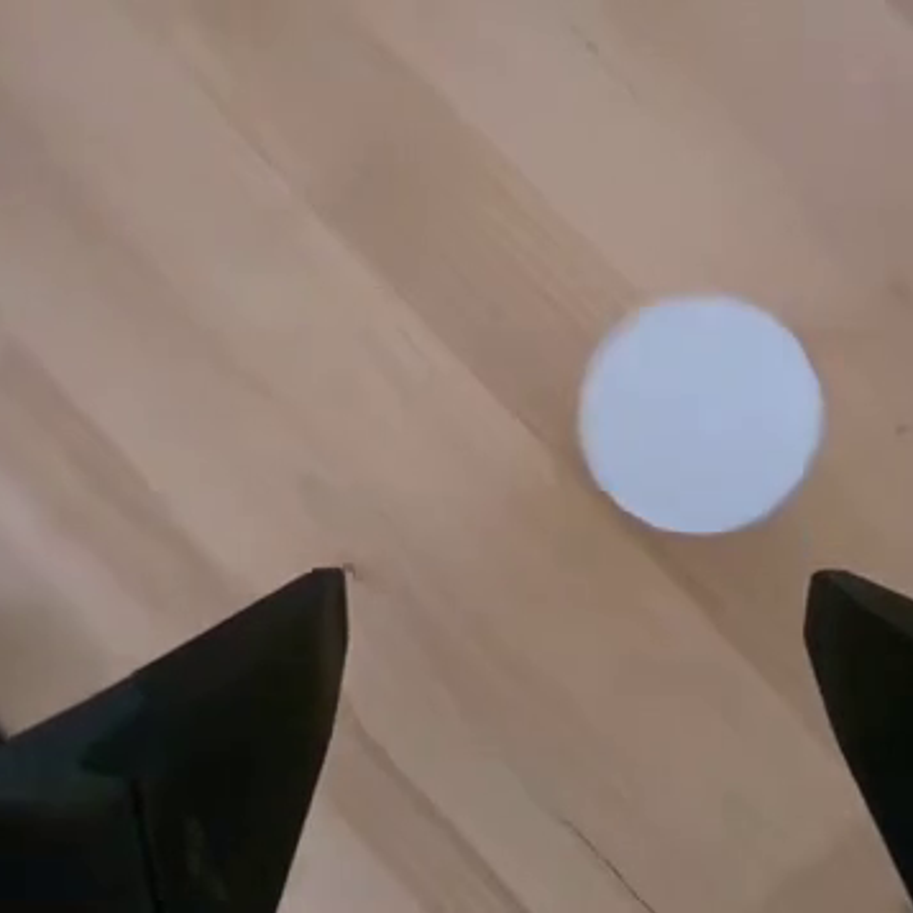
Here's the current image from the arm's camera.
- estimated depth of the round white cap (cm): 15.4
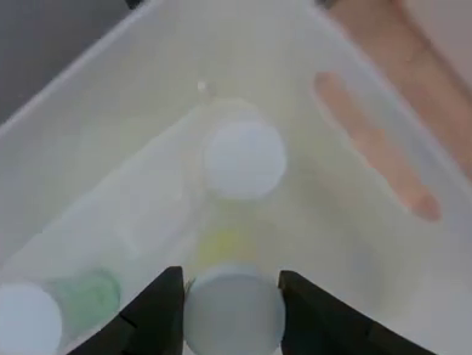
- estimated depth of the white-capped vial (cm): 9.6
